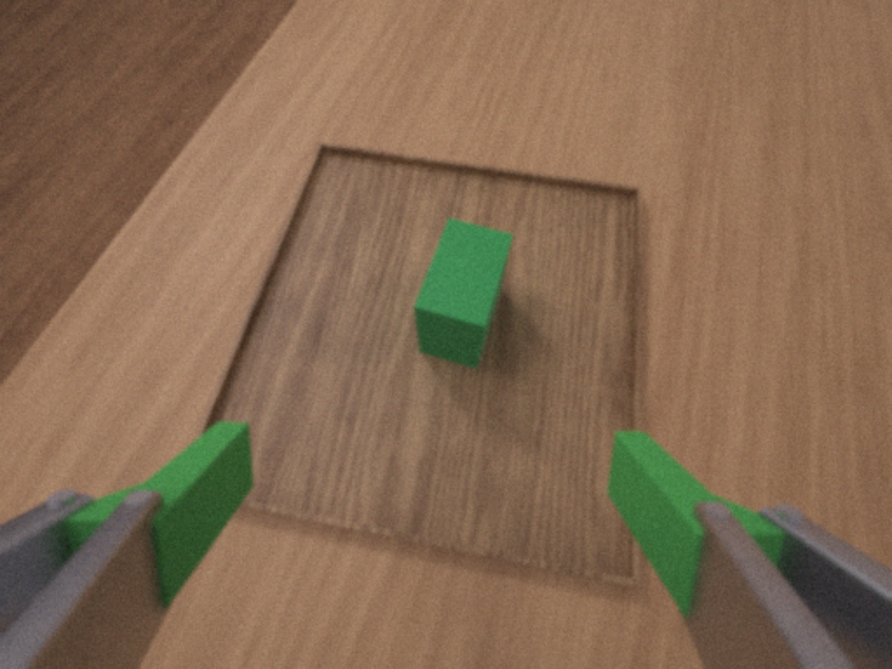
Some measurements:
Measured against the claw, pixel (x=281, y=521) lies left.
Distance from the claw tips to the tray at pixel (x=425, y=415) is estimated at 16.6 cm.
To be in line with the block, the fingertips should slide 1.4 cm to the right.
In the left-right direction, pixel (x=269, y=507) is displaced from the claw by 9.8 cm to the left.
To be aimed dead at the block, I should move in my camera view up.
To point right at pixel (x=401, y=218), I need to shift 2.8 cm to the left and 6.8 cm up.
In the wrist view, the vertical jog that puts the tool tip in line with pixel (x=269, y=507) is 9.5 cm down.
Ignoring sideways offset, the block is ahead of the fingertips along the gripper's pointing direction by 14.0 cm.
